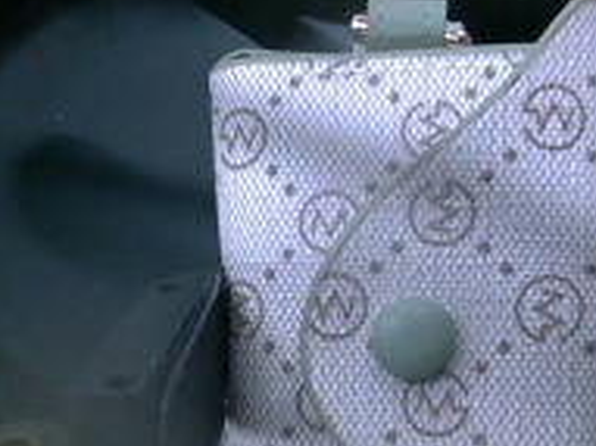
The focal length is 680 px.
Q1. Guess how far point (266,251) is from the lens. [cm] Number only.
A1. 8.9

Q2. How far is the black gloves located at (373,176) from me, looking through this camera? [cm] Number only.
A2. can't see any black gloves

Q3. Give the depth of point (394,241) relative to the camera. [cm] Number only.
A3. 8.4

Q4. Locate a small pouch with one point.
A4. (429,369)

